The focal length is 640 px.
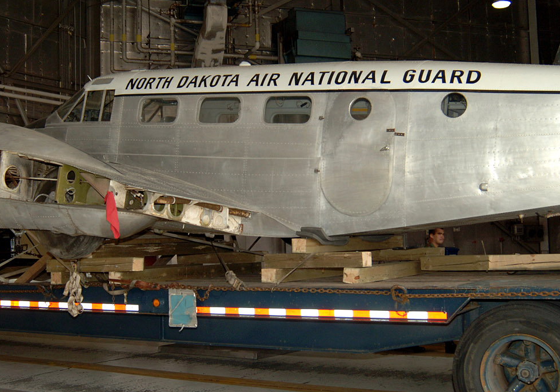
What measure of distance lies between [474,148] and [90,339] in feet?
31.4

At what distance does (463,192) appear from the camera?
756cm

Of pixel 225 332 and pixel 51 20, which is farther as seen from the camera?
pixel 51 20

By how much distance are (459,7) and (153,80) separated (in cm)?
1862

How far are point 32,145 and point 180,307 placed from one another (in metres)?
2.74

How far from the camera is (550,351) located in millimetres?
5959

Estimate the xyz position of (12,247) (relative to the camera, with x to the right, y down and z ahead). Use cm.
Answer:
(-639, 124, 1515)

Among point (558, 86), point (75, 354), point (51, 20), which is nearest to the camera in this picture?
point (558, 86)

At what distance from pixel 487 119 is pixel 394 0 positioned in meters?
17.9

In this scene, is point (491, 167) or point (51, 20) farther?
point (51, 20)

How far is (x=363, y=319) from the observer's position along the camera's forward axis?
690 cm

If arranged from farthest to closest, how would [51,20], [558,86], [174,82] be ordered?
[51,20] → [174,82] → [558,86]

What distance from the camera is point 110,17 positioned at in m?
21.9

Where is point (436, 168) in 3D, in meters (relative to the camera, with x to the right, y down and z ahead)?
(1.84, -0.32, 7.67)

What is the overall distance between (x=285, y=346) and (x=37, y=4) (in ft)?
56.9

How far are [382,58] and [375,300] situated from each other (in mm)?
18190

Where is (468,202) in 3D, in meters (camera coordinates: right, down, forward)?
(2.17, 0.07, 7.55)

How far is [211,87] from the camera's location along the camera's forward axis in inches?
348

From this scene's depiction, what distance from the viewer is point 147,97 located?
925cm

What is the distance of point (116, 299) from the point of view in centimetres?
835

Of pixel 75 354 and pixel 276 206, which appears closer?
pixel 276 206

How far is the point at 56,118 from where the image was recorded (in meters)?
9.90

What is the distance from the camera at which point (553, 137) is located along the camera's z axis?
23.7ft
